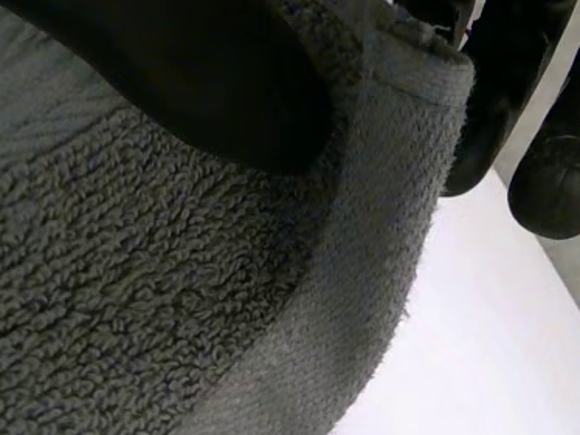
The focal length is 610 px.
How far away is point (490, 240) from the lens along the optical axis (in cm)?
43.0

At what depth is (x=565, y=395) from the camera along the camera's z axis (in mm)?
387

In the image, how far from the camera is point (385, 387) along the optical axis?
9.79 inches

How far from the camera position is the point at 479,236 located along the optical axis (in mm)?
418

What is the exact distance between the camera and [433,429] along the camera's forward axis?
10.14 inches

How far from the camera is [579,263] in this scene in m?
0.501

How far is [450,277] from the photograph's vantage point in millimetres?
347
